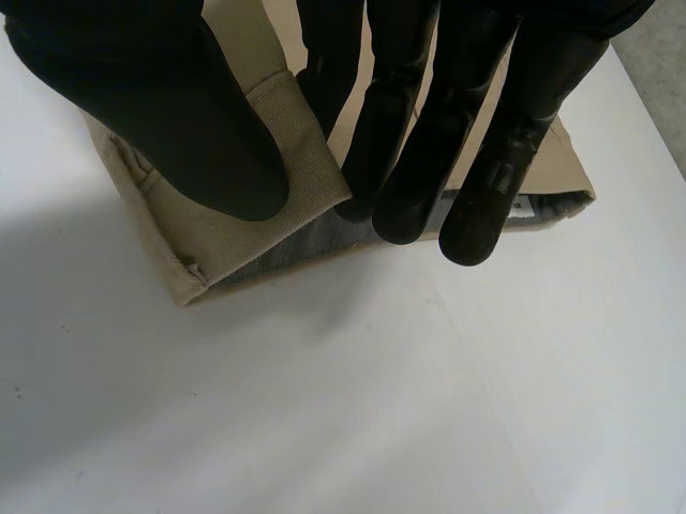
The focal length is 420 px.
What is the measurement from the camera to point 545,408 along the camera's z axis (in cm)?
26.2

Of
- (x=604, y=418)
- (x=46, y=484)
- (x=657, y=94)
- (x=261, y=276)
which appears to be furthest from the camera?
(x=657, y=94)

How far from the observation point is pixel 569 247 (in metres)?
0.339

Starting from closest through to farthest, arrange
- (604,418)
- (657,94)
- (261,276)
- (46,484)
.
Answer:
(46,484), (261,276), (604,418), (657,94)

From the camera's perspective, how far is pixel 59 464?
128 mm

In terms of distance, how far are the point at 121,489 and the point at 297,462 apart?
63 mm

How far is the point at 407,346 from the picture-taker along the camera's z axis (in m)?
0.213

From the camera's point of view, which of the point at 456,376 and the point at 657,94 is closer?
the point at 456,376

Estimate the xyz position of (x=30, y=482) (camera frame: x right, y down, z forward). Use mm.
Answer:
(-91, 67, 123)

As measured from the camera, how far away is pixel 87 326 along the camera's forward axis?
141 mm

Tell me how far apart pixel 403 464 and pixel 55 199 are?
0.589 feet

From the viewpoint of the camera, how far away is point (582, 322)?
0.315 meters

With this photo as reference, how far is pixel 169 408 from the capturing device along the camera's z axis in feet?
0.483

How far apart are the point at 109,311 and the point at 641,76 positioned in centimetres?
70.5

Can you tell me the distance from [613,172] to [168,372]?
482mm

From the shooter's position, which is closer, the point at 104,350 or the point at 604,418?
the point at 104,350

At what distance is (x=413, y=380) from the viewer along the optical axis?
210 mm

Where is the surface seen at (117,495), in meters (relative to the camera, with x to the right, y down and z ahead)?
(-0.070, 0.076, 0.132)

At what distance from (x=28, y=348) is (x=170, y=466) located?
0.196 ft

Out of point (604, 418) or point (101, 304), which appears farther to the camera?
point (604, 418)

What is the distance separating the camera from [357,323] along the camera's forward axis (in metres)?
0.200

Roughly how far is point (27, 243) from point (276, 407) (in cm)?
10.6

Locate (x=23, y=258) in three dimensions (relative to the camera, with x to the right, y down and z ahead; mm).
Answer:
(-104, 2, 138)
